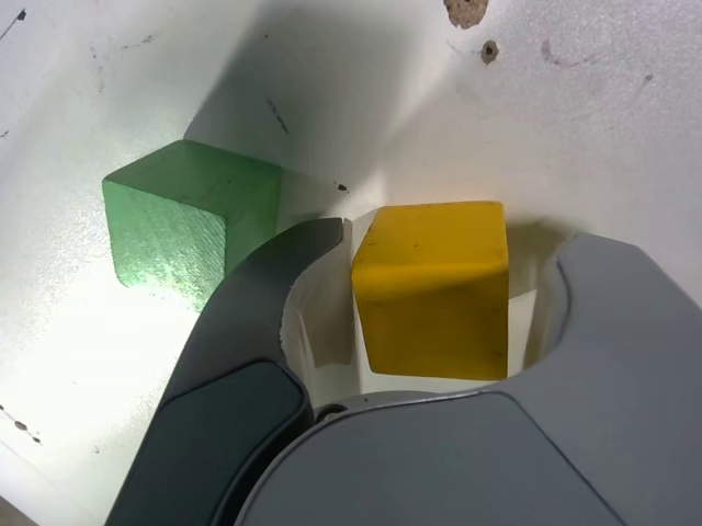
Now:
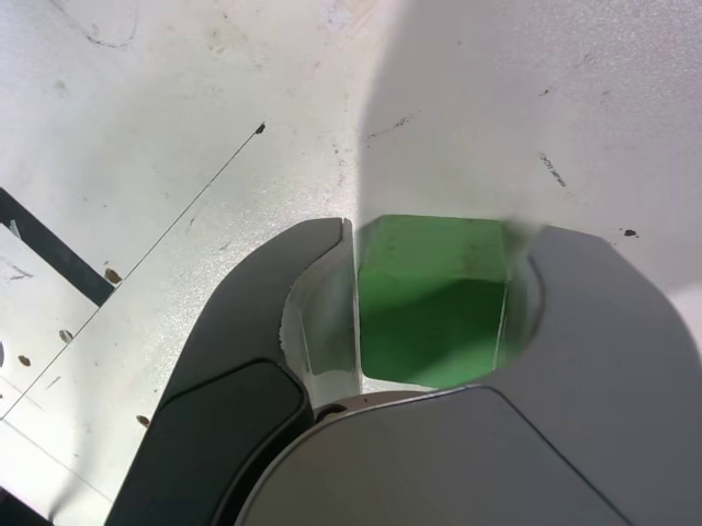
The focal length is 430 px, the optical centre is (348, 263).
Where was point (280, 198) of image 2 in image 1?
[49, 95]
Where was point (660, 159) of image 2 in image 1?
[360, 122]
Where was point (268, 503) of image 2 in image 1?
on the gripper
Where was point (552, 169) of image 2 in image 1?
[276, 114]
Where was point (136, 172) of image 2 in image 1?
out of view
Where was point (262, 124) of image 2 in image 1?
[23, 11]
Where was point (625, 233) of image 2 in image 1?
[339, 188]
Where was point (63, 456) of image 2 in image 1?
out of view
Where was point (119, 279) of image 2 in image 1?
out of view
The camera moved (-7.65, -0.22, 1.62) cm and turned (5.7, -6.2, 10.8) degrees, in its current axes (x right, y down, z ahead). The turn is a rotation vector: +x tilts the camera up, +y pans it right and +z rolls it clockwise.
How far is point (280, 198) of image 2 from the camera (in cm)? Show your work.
Same point in image 1: (49, 95)
Lens distortion: small
With the camera's turn undone = (49, 95) rotated by (-5.7, 6.2, -10.8) degrees = (100, 200)
Disparity in x = 100 - 280 = -180 px
Pixels from centre = 100 - 348 = -248 px
Depth = (focal length * move right - pixels from centre * move ahead) / disparity = (430 * (-7.65) - (-248) * 1.62) / (-180) = (-3289.5 - (-401.76)) / (-180) = -2887.74 / (-180) = 16.0 cm
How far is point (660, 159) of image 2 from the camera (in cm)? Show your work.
Same point in image 1: (360, 122)
Lens distortion: small
With the camera's turn undone = (360, 122) rotated by (-5.7, 6.2, -10.8) degrees = (383, 163)
Disparity in x = 383 - 660 = -277 px
Pixels from centre = 383 - 348 = 35 px
Depth = (focal length * move right - pixels from centre * move ahead) / disparity = (430 * (-7.65) - 35 * 1.62) / (-277) = (-3289.5 - 56.7) / (-277) = -3346.2 / (-277) = 12.1 cm
